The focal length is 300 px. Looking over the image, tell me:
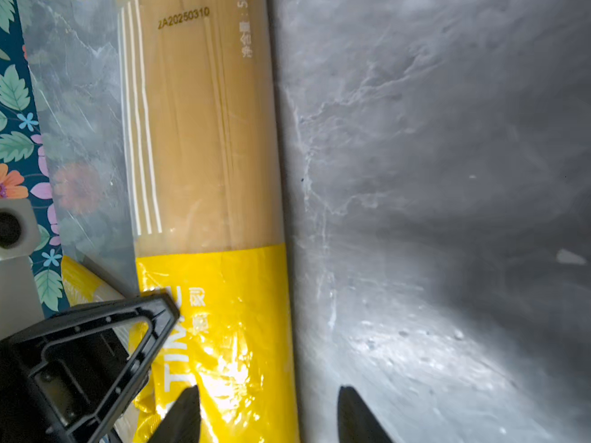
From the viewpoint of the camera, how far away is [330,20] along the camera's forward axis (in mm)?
133

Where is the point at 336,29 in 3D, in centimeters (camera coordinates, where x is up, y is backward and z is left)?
(7.6, -13.2, -1.6)

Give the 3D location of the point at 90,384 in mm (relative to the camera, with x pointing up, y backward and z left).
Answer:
(-81, -148, 109)

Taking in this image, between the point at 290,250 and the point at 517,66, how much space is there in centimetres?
11.1

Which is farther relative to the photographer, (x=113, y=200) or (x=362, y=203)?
(x=113, y=200)

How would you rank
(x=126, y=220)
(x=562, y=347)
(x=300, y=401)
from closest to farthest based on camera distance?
(x=562, y=347)
(x=300, y=401)
(x=126, y=220)

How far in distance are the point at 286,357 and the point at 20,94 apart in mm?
717

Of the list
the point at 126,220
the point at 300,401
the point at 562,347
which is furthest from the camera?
the point at 126,220

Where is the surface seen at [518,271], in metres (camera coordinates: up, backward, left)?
(-0.015, -0.103, -0.070)

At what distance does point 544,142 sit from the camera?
96mm

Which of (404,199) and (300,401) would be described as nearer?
(404,199)

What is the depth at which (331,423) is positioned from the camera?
0.519ft

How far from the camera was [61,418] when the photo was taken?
0.429ft

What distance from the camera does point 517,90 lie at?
0.099 metres

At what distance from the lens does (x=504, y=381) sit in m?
0.109

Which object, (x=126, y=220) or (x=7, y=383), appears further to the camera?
(x=126, y=220)

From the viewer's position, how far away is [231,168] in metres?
0.142

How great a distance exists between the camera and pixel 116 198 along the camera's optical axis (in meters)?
0.310

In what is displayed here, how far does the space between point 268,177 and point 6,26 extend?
73.4 cm

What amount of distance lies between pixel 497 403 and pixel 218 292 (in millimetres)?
117

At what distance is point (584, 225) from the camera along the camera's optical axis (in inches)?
3.66

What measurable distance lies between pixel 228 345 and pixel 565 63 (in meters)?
0.157

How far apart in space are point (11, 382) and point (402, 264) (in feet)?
0.604
